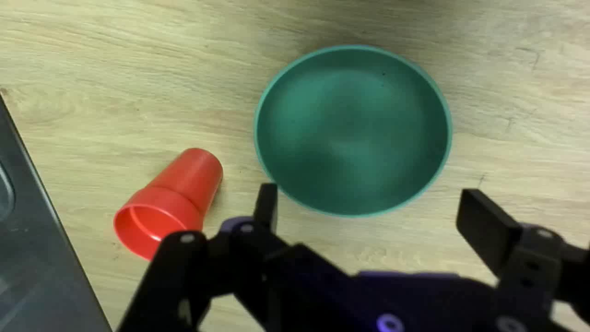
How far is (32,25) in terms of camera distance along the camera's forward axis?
12.83 inches

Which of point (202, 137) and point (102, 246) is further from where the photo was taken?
point (102, 246)

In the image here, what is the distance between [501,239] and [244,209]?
12.72 inches

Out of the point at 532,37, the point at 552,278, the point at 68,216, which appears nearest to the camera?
the point at 552,278

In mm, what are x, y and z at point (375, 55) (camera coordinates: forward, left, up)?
(254, -58, 84)

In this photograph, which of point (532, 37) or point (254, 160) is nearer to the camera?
point (532, 37)

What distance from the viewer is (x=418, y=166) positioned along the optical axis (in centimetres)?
29.4

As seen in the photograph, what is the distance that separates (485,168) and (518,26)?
0.439 feet

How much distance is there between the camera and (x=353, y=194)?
1.039ft

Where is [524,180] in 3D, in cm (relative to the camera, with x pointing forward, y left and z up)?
(33.9, -22.7, -1.3)

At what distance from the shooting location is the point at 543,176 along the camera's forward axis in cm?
33.4

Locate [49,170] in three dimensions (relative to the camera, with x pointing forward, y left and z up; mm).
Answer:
(431, 316, -4)

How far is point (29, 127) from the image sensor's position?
396 mm

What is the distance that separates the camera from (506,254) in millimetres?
124

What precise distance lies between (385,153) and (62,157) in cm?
38.2

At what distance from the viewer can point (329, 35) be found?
0.951 ft

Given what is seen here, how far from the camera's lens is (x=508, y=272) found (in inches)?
3.49

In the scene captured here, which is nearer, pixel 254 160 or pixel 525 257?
pixel 525 257

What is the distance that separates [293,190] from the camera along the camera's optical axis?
30.0 cm

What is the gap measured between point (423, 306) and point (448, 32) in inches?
10.08

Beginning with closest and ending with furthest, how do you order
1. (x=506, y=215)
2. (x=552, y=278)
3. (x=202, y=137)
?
1. (x=552, y=278)
2. (x=506, y=215)
3. (x=202, y=137)

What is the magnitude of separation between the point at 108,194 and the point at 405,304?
1.471 feet

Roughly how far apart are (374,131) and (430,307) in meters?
0.248
